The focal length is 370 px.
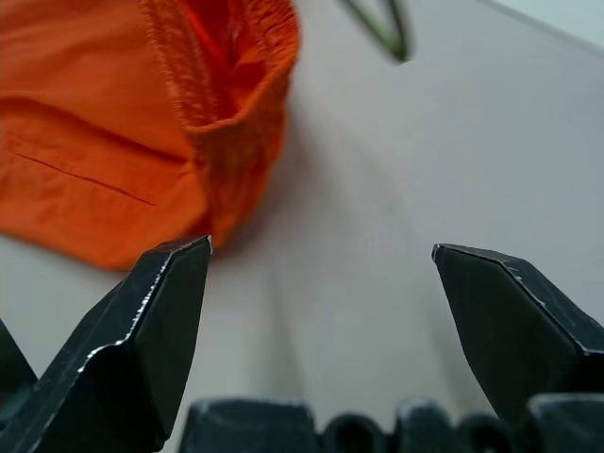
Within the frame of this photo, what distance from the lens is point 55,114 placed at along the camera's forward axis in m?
0.218

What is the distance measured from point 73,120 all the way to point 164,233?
0.111 metres

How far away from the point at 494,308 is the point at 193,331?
63 mm

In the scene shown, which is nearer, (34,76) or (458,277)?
(458,277)

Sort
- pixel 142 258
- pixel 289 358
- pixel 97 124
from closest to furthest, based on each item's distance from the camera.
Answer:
pixel 142 258
pixel 289 358
pixel 97 124

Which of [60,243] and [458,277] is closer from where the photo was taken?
[458,277]

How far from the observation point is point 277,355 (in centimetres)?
15.4

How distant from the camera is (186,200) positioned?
0.172m

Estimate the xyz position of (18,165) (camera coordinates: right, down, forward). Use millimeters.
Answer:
(-154, -33, 204)

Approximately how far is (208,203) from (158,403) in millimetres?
106

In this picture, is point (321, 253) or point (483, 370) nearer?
point (483, 370)

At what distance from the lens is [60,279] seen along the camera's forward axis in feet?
0.588

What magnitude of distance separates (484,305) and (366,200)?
0.119 metres

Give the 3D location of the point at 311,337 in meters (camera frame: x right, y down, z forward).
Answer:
(0.006, 0.047, 0.157)

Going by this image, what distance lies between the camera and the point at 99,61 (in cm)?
23.9

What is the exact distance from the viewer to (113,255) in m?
0.177

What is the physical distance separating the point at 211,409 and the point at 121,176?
176mm

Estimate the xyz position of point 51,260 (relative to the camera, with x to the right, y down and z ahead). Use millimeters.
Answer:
(-123, 17, 185)

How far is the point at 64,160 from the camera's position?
206 mm

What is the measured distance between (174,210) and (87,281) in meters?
0.056

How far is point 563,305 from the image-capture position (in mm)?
63

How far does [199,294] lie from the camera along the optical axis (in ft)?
0.294

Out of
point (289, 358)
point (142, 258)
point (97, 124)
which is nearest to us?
point (142, 258)
